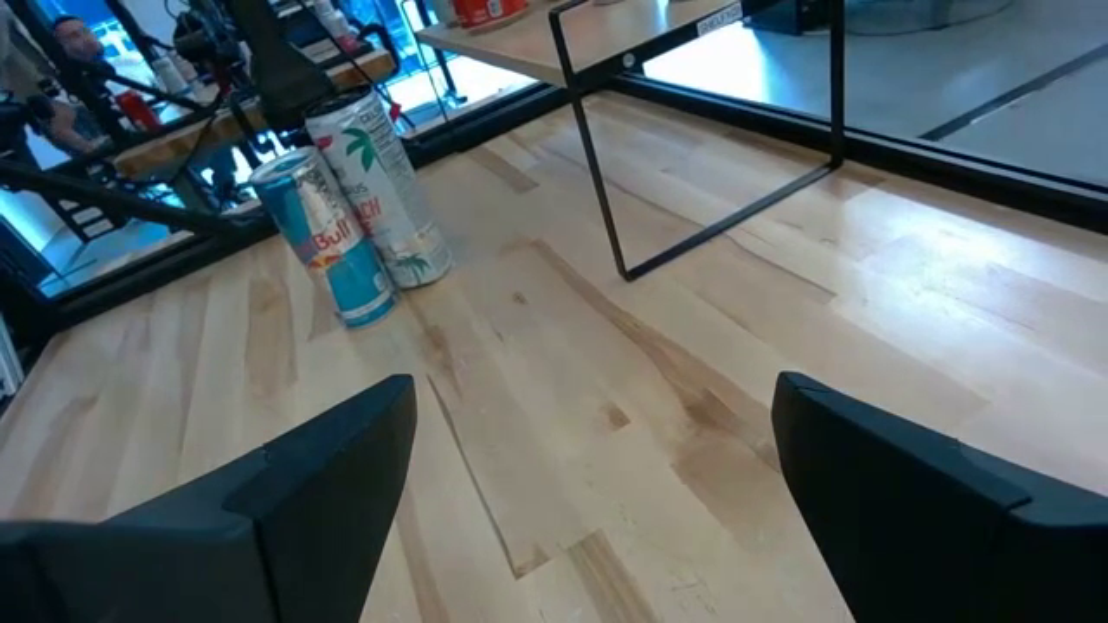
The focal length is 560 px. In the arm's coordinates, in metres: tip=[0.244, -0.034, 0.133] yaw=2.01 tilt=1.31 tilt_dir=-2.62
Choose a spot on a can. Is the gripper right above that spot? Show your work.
Can: at (295, 182)
Where the gripper would land: below the image
Gap right in the image ≈ -0.204 m
Gap up in the image ≈ 0.294 m
Image right, in the arm's axes = (cos(yaw), sin(yaw)) = (cos(2.01), sin(2.01)) = (-0.425, 0.905)
Image up, in the arm's axes = (-sin(yaw), cos(yaw)) = (-0.905, -0.425)
Move = gap right × image right + gap up × image up = -0.204 × (-0.425, 0.905) + 0.294 × (-0.905, -0.425) = (-0.179, -0.310) m
Target = tip + move = (0.244, -0.034) + (-0.179, -0.310) = (0.065, -0.344) m
Length of the move = √((-0.179)² + (-0.310)²) = 0.358 m
Lined up (within 0.02 m)? 0.358 ≥ 0.02, so no
